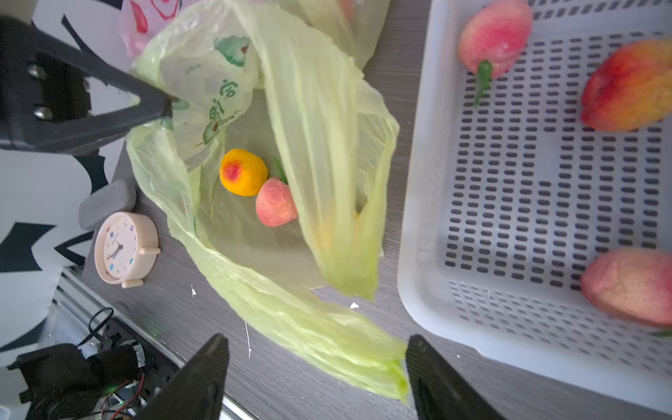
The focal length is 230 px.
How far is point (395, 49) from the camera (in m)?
0.33
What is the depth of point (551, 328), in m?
0.19
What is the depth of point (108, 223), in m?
0.45
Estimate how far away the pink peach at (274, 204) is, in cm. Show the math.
Real size ≈ 5.5 cm
Edges: (267, 181), (281, 225)
Size in the image = √((281 - 267)² + (225 - 181)²) = 46 px
Distance = focal length × real size / size in the image = 230 × 5.5 / 46 = 27.5 cm
